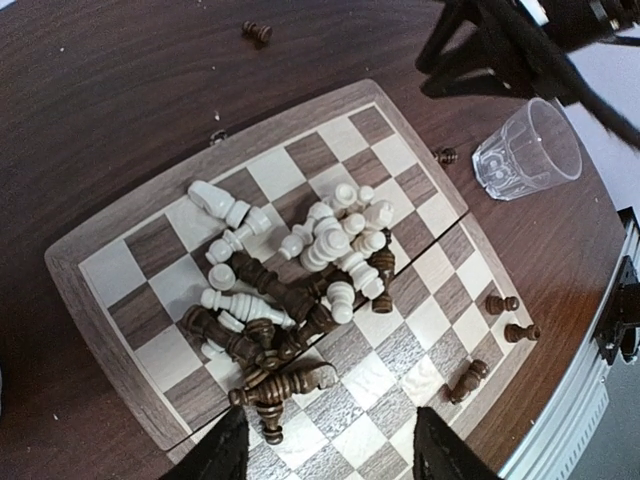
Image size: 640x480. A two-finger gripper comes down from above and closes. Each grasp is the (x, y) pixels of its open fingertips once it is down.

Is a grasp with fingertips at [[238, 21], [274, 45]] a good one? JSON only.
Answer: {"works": true}

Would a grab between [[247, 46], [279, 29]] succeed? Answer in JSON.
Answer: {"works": true}

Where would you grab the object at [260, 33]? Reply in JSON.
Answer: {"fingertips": [[235, 46], [279, 22]]}

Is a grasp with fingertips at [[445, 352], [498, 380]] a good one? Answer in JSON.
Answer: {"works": true}

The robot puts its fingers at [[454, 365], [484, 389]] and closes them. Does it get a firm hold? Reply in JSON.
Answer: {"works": true}

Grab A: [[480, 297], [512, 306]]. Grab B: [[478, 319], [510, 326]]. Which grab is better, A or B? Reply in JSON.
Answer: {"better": "A", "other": "slips"}

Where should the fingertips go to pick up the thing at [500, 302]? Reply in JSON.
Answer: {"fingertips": [[491, 328], [501, 283]]}

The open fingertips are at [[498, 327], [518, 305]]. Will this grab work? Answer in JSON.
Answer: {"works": false, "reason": "slips"}

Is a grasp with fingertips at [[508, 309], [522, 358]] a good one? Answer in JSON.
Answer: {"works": true}

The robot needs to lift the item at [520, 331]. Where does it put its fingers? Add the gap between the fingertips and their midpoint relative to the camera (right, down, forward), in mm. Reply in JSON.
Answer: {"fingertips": [[505, 344], [525, 322]], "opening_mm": 33, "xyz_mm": [159, 71, 252]}

